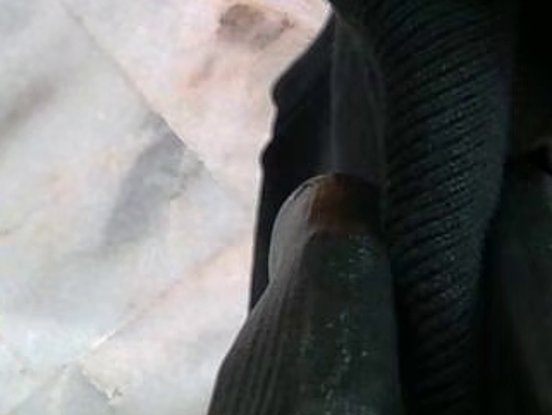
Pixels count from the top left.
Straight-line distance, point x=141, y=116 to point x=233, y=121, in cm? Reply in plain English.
As the crow flies, point x=141, y=116 to point x=233, y=121 is 12.4 cm.
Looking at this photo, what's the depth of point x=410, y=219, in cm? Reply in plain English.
Along the camera's viewing axis, point x=410, y=219 is 6.7 cm out.
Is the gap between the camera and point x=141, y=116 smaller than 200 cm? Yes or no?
Yes.
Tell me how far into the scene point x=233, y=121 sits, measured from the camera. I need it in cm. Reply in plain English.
Along the camera's viewing axis, point x=233, y=121 is 100.6 cm out.
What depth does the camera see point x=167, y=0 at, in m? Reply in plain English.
Relative to the camera, point x=167, y=0 sits at a depth of 1.088 m.
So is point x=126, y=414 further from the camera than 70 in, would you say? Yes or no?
No.
